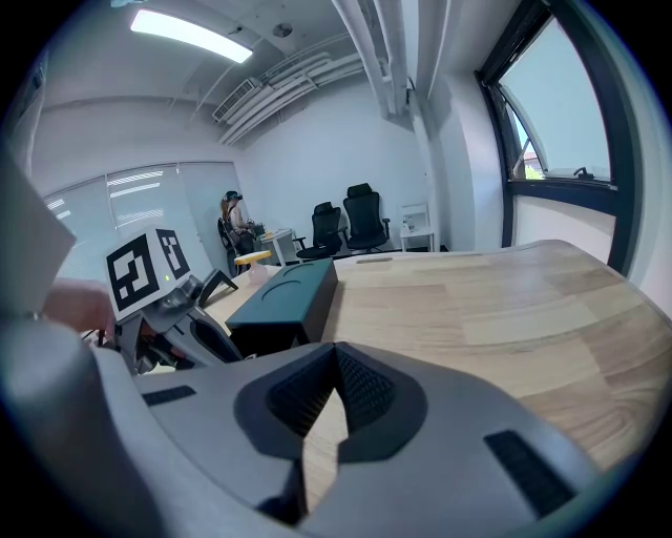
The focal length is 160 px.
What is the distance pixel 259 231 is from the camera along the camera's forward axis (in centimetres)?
256.5

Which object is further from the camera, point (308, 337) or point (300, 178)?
point (300, 178)

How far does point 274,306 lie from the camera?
242 mm

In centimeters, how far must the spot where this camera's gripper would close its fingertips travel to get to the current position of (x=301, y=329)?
10.2

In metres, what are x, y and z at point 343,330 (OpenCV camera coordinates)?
(0.013, 0.109, 0.255)

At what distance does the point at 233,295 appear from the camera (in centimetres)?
52.9

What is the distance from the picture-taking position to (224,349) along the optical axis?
170 mm

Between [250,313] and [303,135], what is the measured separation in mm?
2904

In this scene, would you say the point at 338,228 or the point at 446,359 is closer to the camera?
the point at 446,359

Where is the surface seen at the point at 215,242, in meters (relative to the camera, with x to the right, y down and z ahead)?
(-2.035, -0.392, 2.293)

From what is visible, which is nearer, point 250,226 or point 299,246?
point 250,226

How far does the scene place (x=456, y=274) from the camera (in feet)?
1.001

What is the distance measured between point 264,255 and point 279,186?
8.442ft

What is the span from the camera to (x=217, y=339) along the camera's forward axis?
0.170 meters

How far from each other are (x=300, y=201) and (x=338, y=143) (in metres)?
1.115

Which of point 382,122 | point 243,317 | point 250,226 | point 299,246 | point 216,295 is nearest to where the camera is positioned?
point 243,317

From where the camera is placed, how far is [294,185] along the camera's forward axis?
2512 millimetres

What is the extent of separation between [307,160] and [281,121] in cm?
93.6

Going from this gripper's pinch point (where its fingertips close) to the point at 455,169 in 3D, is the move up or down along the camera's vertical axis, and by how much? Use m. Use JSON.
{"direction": "up", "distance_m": 0.958}

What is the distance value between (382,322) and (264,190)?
3261 mm

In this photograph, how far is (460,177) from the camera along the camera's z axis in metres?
1.086

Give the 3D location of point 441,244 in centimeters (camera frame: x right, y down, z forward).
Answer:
(154.9, -31.1, 207.9)

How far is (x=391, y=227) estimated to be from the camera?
231.0 cm

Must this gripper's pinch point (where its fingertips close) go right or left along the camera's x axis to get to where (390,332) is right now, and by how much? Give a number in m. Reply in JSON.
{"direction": "right", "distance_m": 0.089}

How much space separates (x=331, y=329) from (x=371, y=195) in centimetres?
218.0

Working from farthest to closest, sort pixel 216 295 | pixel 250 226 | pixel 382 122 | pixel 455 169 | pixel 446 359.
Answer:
1. pixel 250 226
2. pixel 382 122
3. pixel 455 169
4. pixel 216 295
5. pixel 446 359

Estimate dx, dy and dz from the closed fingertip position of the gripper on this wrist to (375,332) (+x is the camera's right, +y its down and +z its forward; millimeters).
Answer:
(68, 52, 126)
